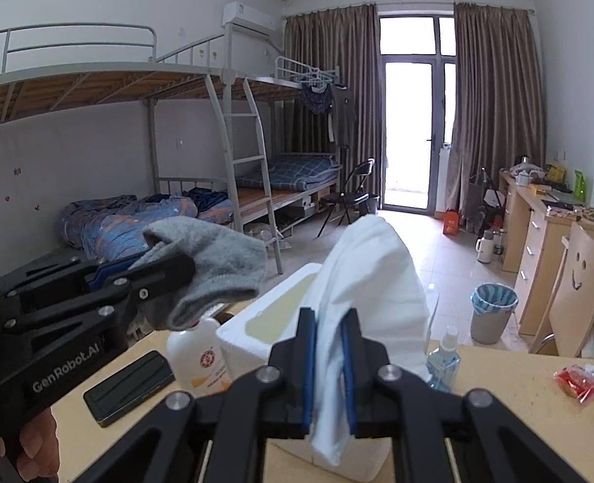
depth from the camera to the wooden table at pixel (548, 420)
Approximately 234 millimeters
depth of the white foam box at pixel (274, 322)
Approximately 310 millimeters
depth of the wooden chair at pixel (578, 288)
Approximately 598 millimeters
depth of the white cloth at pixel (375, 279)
Approximately 132 millimeters
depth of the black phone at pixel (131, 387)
Approximately 357 millimeters
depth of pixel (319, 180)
Approximately 3259 millimeters
